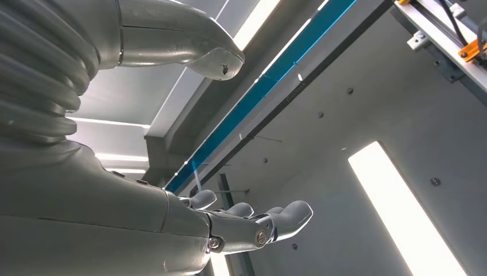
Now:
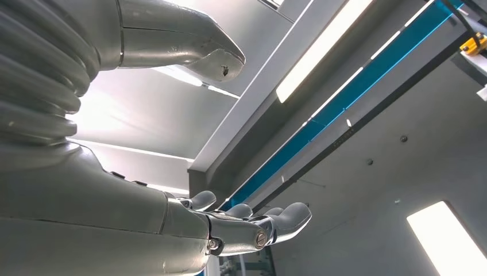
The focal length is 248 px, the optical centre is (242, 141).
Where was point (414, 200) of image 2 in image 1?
[357, 146]
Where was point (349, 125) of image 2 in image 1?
[300, 79]
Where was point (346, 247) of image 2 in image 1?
[301, 194]
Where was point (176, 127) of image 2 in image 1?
[126, 92]
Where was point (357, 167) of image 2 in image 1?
[309, 120]
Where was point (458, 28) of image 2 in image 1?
out of view
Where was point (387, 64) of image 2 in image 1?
[333, 15]
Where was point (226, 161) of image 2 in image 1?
[184, 124]
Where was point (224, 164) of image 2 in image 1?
[182, 127]
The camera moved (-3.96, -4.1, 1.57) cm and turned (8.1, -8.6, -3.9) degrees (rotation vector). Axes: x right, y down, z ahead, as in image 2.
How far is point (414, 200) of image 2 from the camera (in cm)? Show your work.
Match in image 1: (357, 146)
Lens distortion: small
Corrected for the turn = (357, 146) rotated by (-8.1, 8.6, 3.9) degrees = (406, 194)
Shift in x = 406 − 414 = -8 px, too small to triangulate
Depth ≈ 148.0 cm
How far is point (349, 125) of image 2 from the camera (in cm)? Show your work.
Match in image 1: (300, 79)
Lens distortion: small
Corrected for the turn = (300, 79) rotated by (-8.1, 8.6, 3.9) degrees = (342, 119)
Shift in x = 342 − 349 = -7 px, too small to triangulate
Depth ≈ 157.8 cm
